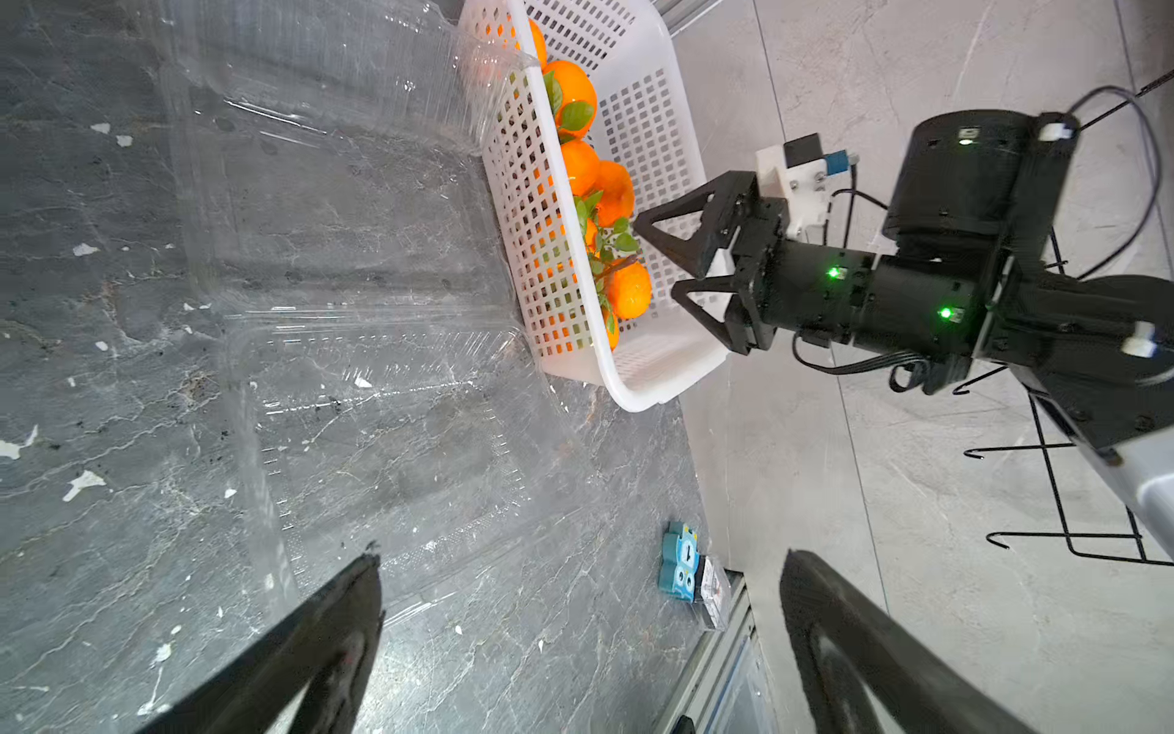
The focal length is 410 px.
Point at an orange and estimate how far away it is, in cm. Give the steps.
Pixel: (630, 284)
Edges: (620, 268), (640, 315)
Span in pixels = sqrt((640 - 620)^2 + (315 - 268)^2) = 51 px
Actual span ≈ 4.3 cm
Depth = focal length * actual span / span in pixels = 410 * 4.3 / 51 = 34.6 cm
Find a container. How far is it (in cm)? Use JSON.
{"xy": [605, 34], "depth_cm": 42.0}
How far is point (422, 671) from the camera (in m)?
0.247
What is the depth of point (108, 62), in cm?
18.5
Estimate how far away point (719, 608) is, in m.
0.475
